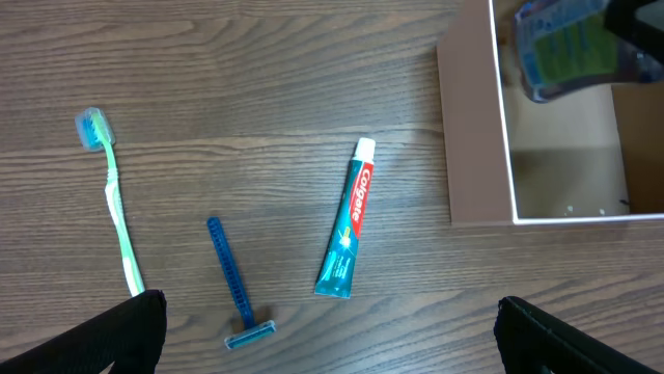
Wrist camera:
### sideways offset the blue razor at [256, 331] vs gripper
Left: 64 millimetres

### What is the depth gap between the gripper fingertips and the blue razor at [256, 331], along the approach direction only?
131 millimetres

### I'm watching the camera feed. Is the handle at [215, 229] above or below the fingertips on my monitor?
Above

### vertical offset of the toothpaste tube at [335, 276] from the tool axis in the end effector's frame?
Down: 131 millimetres

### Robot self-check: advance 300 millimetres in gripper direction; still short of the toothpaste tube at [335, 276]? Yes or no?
No

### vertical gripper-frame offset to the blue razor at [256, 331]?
Down: 163 millimetres

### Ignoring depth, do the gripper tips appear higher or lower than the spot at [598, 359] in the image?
Higher

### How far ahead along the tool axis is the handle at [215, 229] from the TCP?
185 millimetres

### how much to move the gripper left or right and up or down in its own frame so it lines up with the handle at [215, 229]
Left: 106 millimetres, down: 94 millimetres

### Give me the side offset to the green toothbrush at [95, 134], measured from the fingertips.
Left: 215 millimetres

